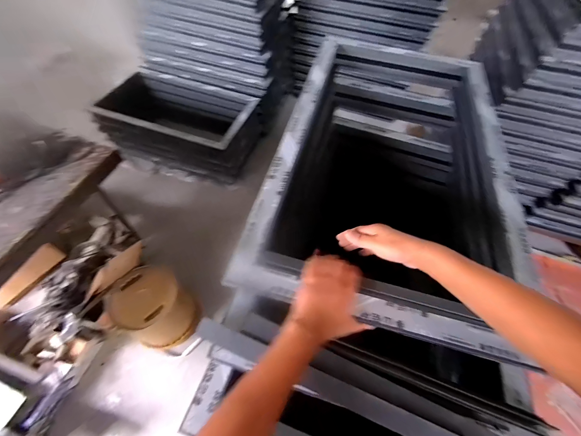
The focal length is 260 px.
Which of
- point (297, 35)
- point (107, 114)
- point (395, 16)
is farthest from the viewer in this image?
point (297, 35)

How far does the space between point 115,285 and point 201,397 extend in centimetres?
82.5

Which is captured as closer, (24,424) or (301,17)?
(24,424)

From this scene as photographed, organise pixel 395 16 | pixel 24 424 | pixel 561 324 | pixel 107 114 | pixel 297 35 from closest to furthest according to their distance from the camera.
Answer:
pixel 561 324 → pixel 24 424 → pixel 107 114 → pixel 395 16 → pixel 297 35

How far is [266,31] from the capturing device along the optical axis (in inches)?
80.23

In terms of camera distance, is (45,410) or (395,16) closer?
(45,410)

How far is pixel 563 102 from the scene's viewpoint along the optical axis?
104.9cm

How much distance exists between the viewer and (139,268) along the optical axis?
112.0cm

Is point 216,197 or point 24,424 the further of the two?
point 216,197

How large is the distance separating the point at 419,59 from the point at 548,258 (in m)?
1.487

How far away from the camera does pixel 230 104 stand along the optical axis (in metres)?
2.045

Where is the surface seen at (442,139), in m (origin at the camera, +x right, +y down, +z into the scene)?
(0.541, -0.281, 0.941)

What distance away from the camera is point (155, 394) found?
3.990 feet

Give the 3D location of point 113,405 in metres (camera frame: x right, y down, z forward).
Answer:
(-0.774, 0.823, 1.155)

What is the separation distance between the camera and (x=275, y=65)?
219.6 cm

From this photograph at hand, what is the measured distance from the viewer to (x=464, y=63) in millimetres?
925

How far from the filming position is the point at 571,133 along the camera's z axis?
1.129m

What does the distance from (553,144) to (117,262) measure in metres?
2.075

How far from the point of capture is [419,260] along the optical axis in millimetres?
384

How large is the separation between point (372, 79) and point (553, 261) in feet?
5.224

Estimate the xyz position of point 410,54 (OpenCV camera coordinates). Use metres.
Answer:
(0.440, -0.600, 0.965)

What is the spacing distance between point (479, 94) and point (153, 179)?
1682 mm

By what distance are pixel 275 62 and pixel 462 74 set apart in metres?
1.690
